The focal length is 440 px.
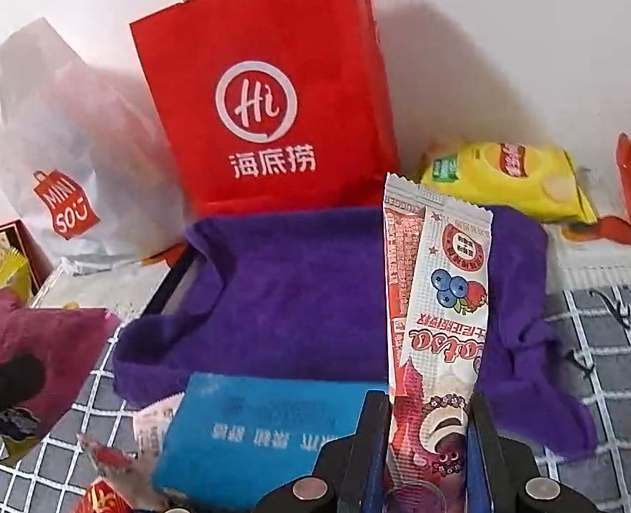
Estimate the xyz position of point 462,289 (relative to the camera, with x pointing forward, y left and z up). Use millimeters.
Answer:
(111, -39, -9)

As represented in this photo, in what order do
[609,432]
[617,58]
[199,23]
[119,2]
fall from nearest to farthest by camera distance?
[609,432] < [199,23] < [617,58] < [119,2]

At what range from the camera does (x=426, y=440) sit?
101 mm

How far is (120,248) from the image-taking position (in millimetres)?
513

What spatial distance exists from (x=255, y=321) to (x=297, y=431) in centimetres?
16.9

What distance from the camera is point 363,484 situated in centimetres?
7.7

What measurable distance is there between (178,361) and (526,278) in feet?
0.977

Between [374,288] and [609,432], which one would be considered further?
[374,288]

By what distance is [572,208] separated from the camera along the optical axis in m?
0.374

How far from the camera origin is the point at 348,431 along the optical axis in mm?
218

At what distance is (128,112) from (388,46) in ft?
1.017

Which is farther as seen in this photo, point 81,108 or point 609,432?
point 81,108

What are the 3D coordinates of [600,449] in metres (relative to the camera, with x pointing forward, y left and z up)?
(0.210, -0.170, -0.119)

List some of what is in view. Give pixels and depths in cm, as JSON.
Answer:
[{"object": "yellow chip bag", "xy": [510, 178], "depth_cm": 40.5}, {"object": "purple cloth", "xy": [310, 292], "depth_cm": 39.8}, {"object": "blue packet", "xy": [260, 439], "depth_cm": 22.8}]

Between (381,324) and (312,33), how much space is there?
250mm

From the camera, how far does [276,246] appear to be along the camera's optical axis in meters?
0.458

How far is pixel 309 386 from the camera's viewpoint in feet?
0.813

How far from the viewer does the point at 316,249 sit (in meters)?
0.441
